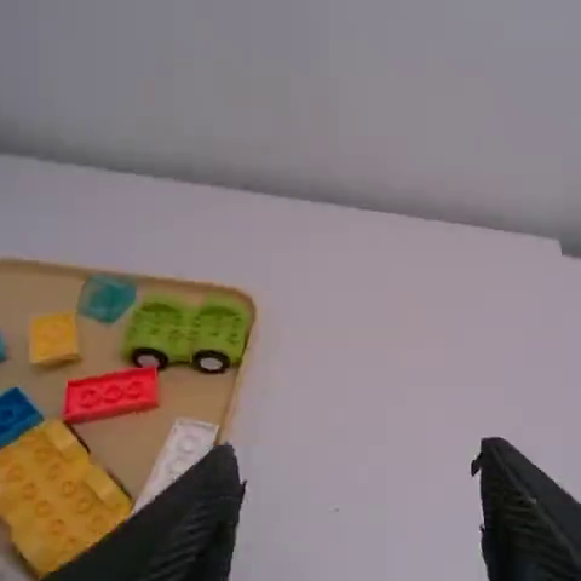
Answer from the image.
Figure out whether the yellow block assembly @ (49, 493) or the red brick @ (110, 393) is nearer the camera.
yellow block assembly
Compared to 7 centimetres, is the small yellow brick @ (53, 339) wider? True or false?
False.
